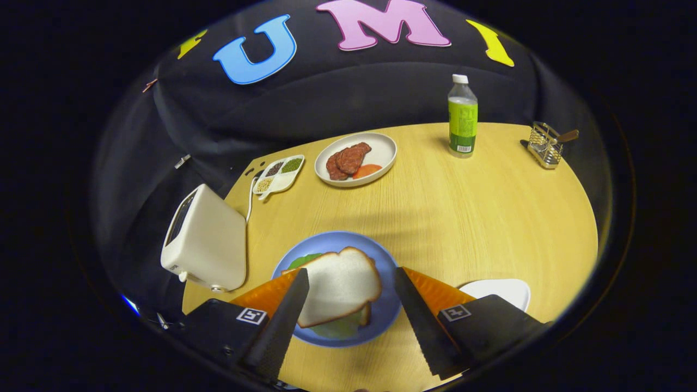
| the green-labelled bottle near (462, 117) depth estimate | 10 in |
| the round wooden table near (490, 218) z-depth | 9 in |
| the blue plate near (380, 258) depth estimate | 9 in |
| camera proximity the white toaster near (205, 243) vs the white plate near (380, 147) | the white toaster |
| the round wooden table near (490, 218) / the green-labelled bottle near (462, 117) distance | 9 in |
